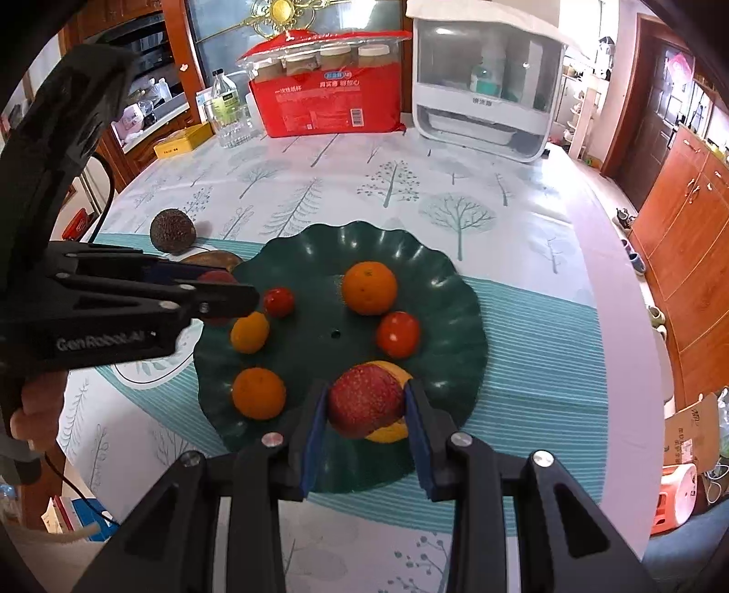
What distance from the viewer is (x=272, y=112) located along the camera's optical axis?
0.433 m

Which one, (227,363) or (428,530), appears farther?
(227,363)

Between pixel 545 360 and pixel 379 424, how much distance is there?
0.188 metres

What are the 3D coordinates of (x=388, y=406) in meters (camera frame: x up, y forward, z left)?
(-0.037, 0.108, -0.009)

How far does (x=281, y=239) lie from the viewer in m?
0.268

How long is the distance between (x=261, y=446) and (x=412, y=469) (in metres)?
0.116

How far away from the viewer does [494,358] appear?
8.55 inches

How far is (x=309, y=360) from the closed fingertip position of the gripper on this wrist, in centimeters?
10.1

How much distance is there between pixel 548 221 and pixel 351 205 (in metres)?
0.272

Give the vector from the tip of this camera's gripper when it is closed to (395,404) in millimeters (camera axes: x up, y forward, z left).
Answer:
(-1, -20, -11)

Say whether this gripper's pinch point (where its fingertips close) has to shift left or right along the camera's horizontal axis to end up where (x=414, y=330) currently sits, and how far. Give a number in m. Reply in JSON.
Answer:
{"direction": "right", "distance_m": 0.035}

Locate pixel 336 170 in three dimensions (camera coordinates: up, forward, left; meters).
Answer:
(0.219, 0.386, 0.045)

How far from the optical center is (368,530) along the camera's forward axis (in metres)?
0.153

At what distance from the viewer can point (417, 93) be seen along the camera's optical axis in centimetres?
36.0

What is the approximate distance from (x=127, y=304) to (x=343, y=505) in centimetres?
18.1

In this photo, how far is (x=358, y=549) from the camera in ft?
0.477

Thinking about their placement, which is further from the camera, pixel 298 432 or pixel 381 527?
pixel 381 527

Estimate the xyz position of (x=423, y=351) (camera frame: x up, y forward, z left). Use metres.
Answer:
(-0.029, 0.213, -0.046)

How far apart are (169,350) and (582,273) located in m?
0.381

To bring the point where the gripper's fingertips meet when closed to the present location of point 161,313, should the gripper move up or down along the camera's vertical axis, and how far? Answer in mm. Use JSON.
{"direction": "up", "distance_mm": 37}

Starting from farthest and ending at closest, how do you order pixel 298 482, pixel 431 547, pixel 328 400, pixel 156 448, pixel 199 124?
pixel 199 124
pixel 156 448
pixel 431 547
pixel 328 400
pixel 298 482

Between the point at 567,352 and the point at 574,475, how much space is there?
116 millimetres

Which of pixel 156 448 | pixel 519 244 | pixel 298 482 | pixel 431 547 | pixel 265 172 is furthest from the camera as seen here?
pixel 265 172

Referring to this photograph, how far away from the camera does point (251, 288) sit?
14.3 centimetres

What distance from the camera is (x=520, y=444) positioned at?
0.176 metres

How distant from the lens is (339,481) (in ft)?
0.507

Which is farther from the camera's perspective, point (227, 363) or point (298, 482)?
point (227, 363)
